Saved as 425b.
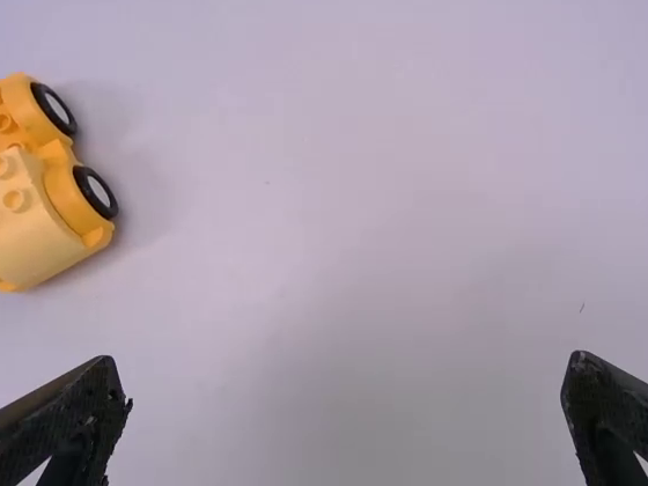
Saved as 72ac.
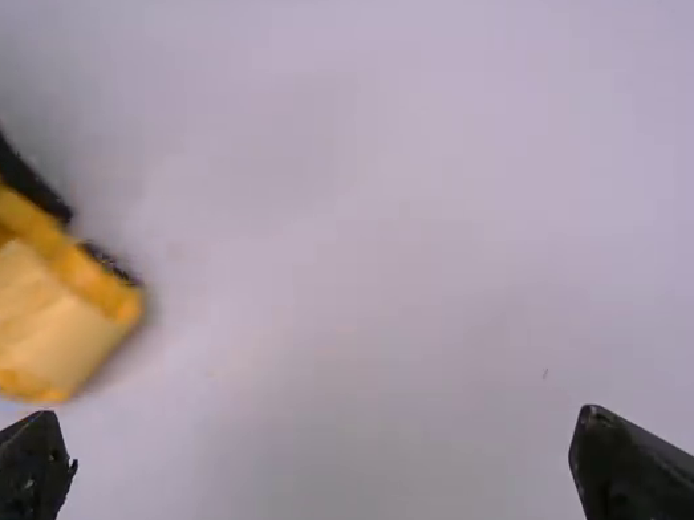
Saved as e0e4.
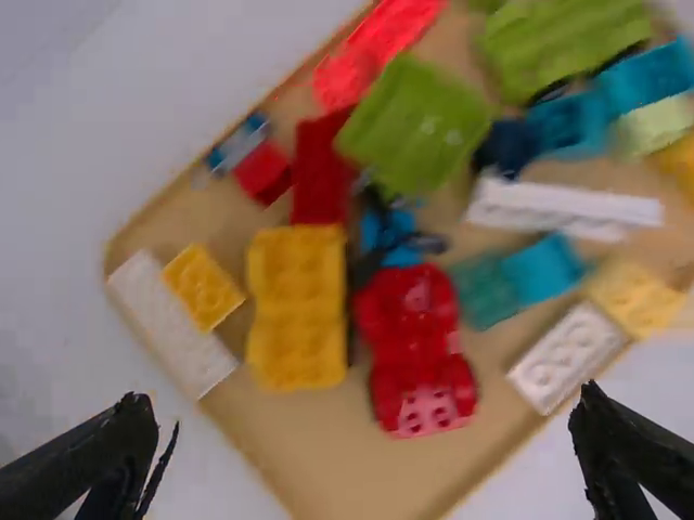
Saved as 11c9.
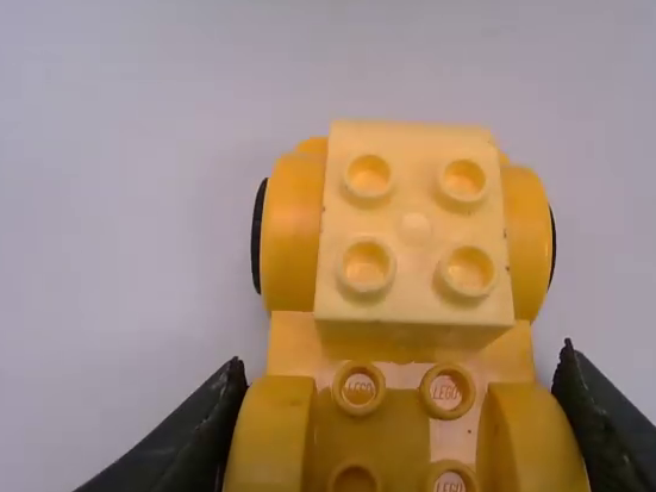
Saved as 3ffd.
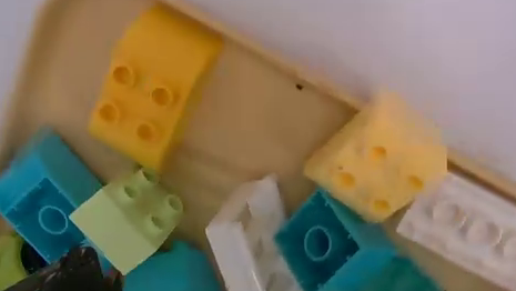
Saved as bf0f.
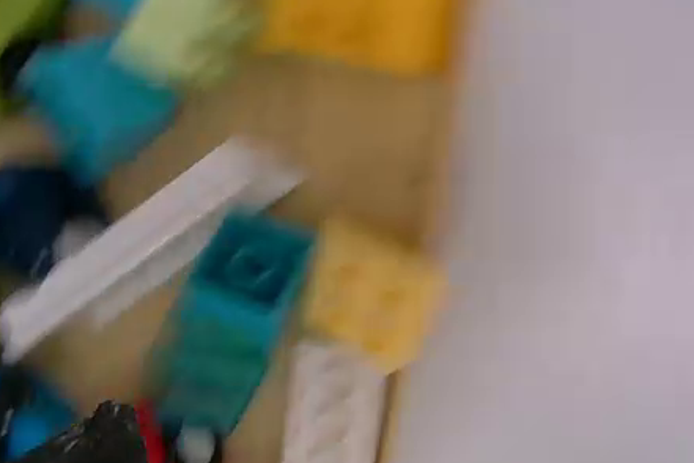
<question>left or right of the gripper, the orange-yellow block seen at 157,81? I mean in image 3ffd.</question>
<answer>Left.</answer>
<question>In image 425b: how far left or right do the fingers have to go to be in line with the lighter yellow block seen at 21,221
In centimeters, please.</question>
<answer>12.8cm to the left.</answer>
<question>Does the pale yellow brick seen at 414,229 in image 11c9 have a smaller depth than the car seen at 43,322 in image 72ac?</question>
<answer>Yep.</answer>
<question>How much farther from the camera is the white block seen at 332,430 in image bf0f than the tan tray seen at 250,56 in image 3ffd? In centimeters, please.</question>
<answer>4.4cm.</answer>
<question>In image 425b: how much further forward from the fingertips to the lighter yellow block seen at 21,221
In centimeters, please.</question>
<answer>8.9cm.</answer>
